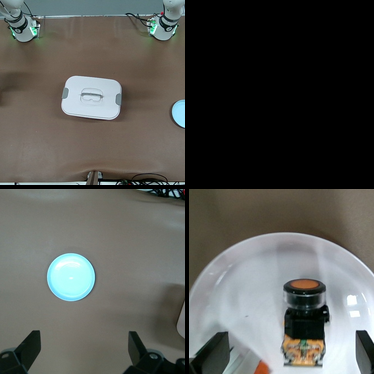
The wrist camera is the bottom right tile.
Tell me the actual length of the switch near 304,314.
~7.1 centimeters
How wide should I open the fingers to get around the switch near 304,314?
~3.2 centimeters
